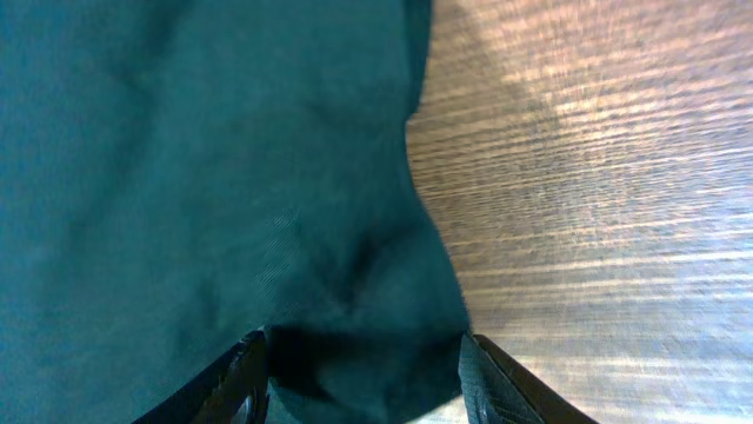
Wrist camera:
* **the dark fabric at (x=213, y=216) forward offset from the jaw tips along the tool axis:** 0.060 m
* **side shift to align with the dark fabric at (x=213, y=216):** left: 0.061 m
